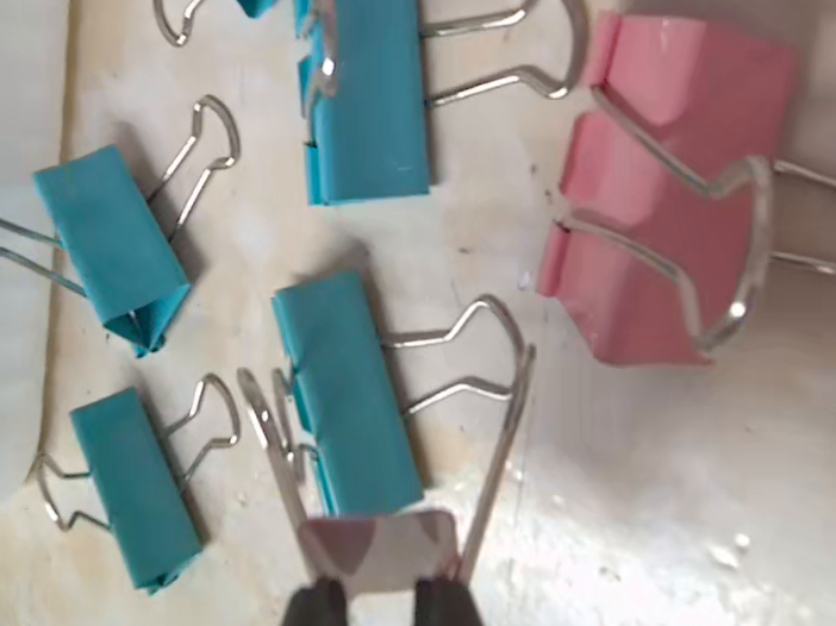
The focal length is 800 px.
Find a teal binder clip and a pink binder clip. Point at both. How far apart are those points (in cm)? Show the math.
Teal binder clip: at (130, 271), depth ~ 21.9 cm
Pink binder clip: at (662, 246), depth ~ 12.2 cm
Gap across the image ~ 11.1 cm
Depth gap = 21.9 - 12.2 = 9.7 cm
Straight-line distance = sqrt(gap across the image**2 + depth gap**2) = sqrt(11.1**2 + 9.7**2) = 14.7 cm
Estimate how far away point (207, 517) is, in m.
0.230
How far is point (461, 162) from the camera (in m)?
0.172
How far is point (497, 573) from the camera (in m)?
0.168
